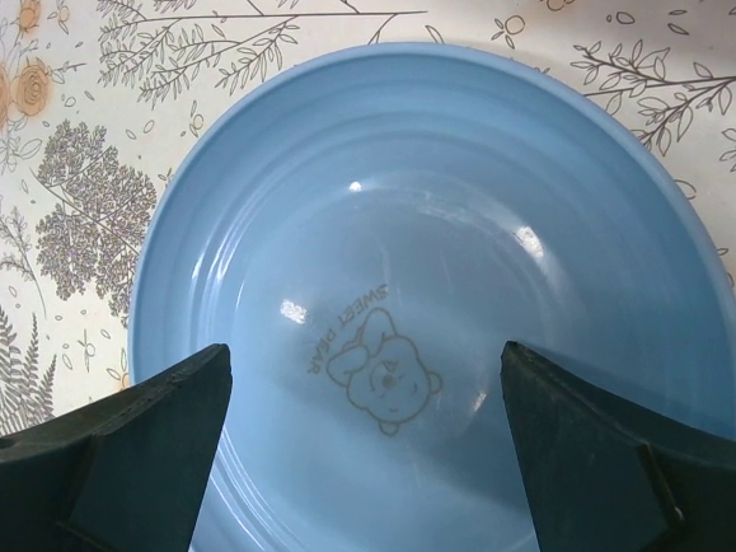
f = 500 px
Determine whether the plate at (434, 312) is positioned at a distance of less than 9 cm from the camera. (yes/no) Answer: no
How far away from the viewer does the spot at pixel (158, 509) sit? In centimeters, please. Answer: 9.8 cm
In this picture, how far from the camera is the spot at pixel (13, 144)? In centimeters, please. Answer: 27.5 cm
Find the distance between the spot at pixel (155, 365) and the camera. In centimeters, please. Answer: 19.6 cm
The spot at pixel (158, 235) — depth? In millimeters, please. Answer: 187 mm
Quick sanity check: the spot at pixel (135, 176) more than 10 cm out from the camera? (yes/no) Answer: yes
